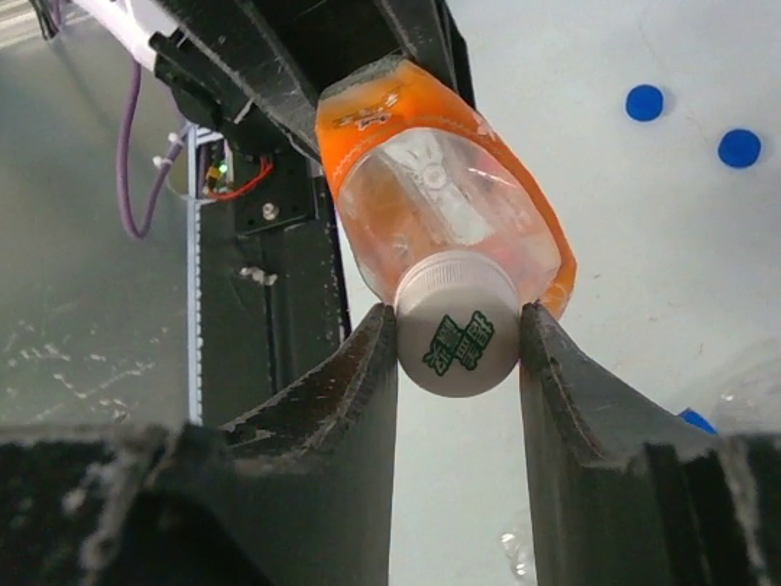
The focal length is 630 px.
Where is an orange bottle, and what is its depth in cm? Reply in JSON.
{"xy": [451, 227], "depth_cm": 15.4}
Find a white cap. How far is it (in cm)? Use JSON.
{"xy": [456, 297], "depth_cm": 13.3}
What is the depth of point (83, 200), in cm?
59.1
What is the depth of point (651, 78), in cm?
53.4
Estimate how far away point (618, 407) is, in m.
0.08
